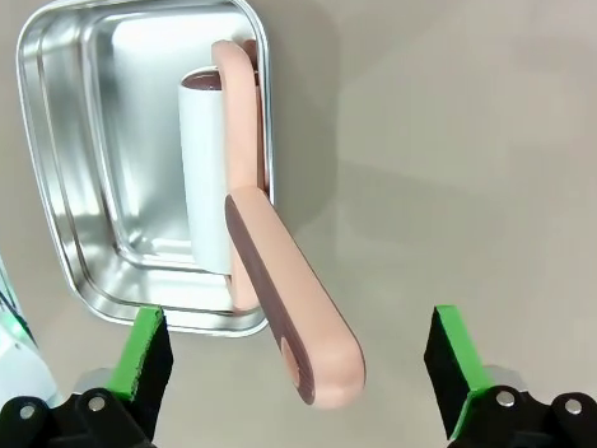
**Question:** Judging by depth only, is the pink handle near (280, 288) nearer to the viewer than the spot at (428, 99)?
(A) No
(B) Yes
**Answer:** (B) Yes

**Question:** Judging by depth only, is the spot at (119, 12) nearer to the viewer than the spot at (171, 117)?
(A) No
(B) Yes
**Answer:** (B) Yes

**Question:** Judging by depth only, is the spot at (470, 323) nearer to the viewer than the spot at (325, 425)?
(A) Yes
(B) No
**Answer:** (A) Yes

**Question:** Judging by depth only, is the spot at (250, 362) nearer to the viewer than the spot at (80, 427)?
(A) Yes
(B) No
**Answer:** (B) No

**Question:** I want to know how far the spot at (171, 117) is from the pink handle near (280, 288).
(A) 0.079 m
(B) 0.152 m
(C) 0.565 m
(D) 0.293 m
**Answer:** (B) 0.152 m

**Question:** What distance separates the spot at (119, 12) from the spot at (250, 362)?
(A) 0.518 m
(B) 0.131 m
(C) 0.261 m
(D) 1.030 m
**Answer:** (C) 0.261 m

